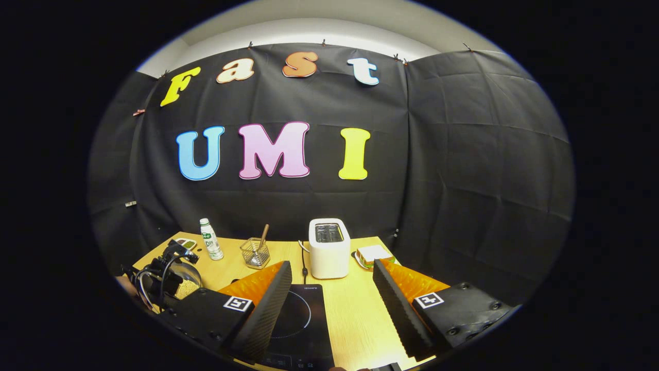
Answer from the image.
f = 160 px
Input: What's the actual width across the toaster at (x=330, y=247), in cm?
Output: 12.3
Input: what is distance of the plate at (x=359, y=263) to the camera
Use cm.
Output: 57.0
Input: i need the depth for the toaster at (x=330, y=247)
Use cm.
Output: 46.3
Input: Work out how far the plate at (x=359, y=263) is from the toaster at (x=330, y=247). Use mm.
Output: 200
